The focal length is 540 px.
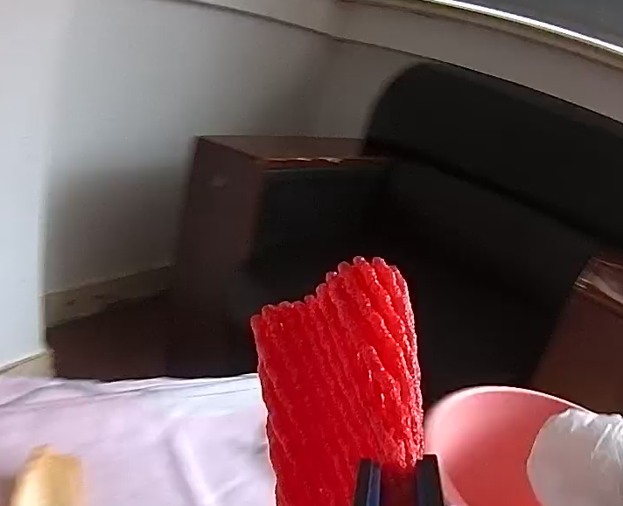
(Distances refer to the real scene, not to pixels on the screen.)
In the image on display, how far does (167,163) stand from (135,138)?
5.39 inches

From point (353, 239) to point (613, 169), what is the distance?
614mm

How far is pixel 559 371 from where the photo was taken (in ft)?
2.173

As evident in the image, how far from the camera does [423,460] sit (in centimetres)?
11.5

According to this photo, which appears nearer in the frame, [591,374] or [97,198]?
[591,374]

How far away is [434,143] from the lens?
1276mm

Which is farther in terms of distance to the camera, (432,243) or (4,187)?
(432,243)

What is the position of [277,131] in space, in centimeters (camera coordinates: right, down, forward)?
(-11.4, -38.8, 169.6)

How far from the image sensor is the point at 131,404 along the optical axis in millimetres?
350

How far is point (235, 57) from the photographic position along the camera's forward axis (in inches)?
56.34

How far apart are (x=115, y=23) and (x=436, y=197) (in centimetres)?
85.3

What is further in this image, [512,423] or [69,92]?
[69,92]

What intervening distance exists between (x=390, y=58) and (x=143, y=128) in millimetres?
764

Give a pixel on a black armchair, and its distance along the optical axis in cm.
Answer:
[492, 236], 114.1 cm

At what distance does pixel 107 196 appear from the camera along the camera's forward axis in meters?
1.294

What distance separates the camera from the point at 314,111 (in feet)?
5.863

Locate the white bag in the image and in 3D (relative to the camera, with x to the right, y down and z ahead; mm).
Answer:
(601, 476), at (105, 80, 164)

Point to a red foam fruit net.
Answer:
(340, 398)

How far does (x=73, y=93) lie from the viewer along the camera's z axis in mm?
1106

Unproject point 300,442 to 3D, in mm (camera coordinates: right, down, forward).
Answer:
(-4, 48, 131)
